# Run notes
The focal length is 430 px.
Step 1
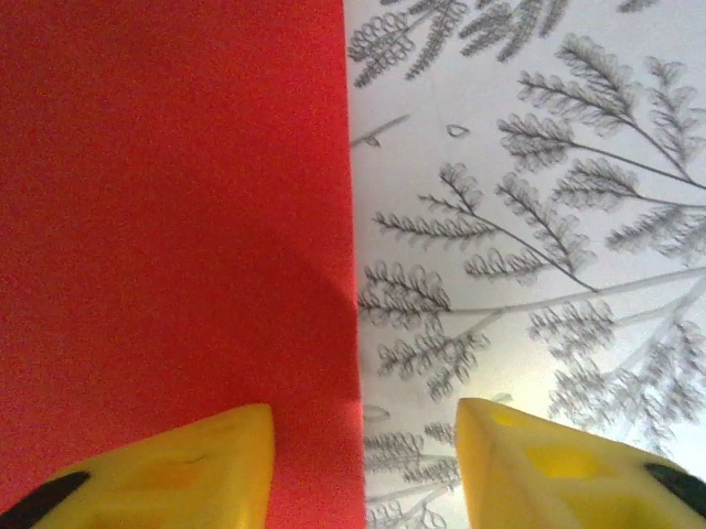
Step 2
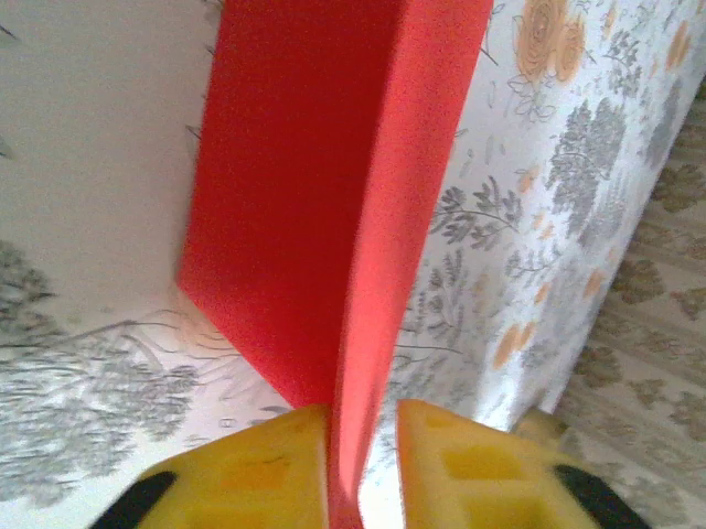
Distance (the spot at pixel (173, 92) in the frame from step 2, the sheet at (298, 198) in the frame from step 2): 3 centimeters
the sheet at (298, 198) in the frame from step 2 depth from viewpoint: 9 centimeters
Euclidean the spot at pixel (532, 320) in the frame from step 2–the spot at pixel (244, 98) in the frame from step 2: 32 centimeters
